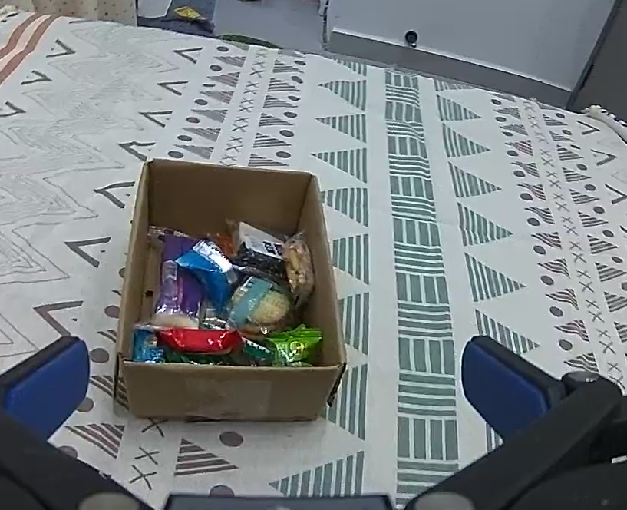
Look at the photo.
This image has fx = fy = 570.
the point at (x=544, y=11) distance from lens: 1673 mm
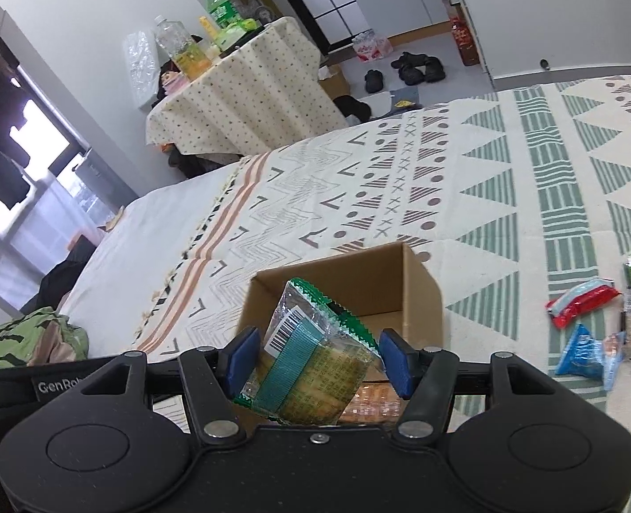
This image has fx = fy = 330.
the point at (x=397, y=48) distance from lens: 2135 mm
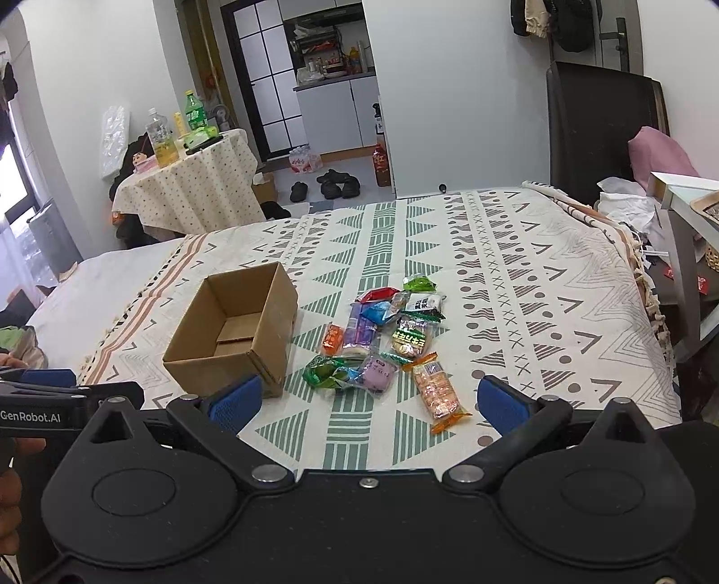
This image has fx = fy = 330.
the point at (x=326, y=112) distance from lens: 2629 mm
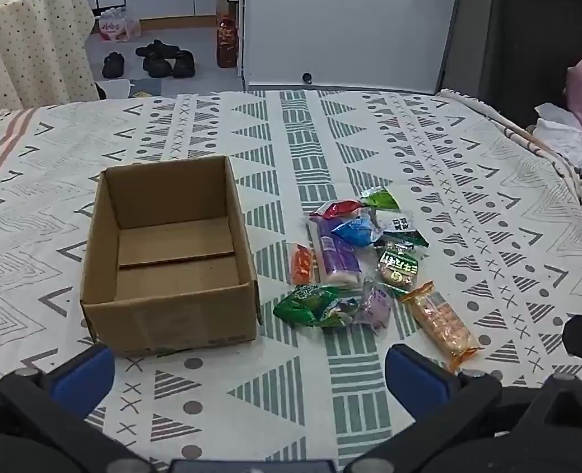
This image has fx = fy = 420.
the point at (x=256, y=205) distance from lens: 576 mm
